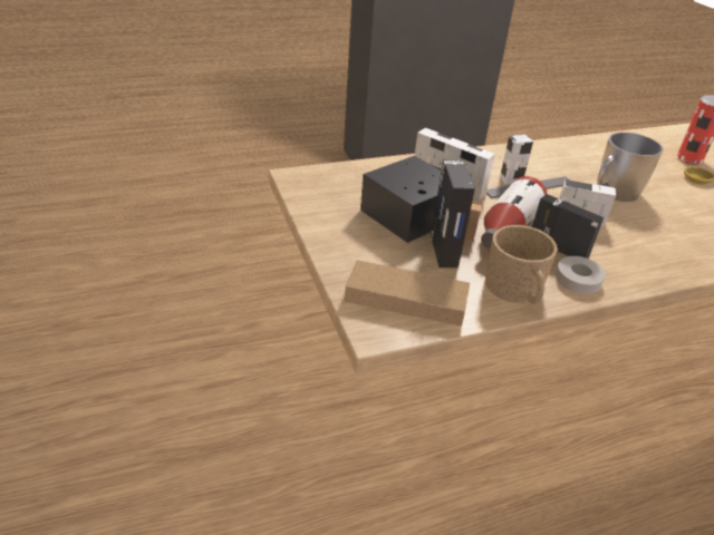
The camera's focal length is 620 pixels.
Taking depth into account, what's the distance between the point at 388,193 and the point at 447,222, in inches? 5
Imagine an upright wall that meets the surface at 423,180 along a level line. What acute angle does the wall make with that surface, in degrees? 89
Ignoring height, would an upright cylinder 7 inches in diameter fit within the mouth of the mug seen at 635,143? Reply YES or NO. NO
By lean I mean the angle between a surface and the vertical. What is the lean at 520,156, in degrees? 0
